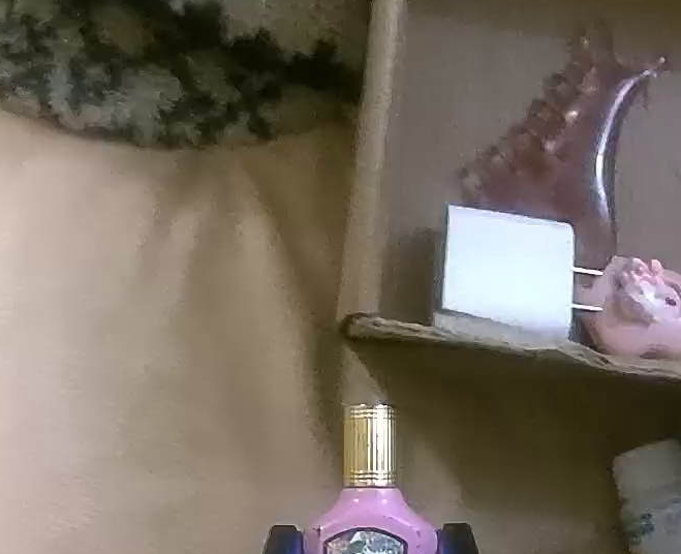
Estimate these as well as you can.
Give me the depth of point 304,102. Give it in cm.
Around 23.6 cm.
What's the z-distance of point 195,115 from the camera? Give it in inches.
I'd estimate 9.4 in.
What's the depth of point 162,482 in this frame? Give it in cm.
Point 162,482 sits about 18.3 cm away.
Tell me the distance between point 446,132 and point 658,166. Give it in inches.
Roughly 3.4 in.
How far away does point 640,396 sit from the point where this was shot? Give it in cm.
Estimated at 20.2 cm.
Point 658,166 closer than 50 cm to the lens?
Yes.
